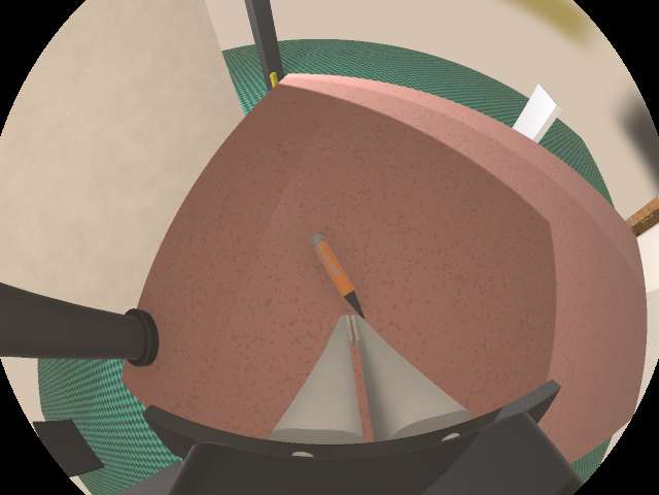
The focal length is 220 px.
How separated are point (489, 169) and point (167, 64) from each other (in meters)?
0.748

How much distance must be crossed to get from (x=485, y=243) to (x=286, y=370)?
0.312 m

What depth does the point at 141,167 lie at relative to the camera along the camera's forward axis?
1.152ft

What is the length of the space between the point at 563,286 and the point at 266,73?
8.849 feet

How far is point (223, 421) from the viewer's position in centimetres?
18.6

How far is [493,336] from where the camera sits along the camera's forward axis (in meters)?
0.209

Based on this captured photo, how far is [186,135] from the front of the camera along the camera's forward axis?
0.453 metres

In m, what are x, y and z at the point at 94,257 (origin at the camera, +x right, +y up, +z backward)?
(-0.518, -0.022, -0.271)

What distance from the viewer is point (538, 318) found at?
0.207 m

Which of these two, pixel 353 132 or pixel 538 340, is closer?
pixel 538 340

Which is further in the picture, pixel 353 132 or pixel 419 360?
pixel 353 132

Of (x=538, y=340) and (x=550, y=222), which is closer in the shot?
(x=538, y=340)

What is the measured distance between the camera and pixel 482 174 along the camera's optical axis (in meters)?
0.303

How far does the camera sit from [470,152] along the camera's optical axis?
323 mm

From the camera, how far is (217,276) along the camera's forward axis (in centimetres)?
25.7

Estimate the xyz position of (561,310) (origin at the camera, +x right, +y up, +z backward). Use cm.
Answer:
(39.8, -10.8, -20.3)

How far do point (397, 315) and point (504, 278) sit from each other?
6.82 inches
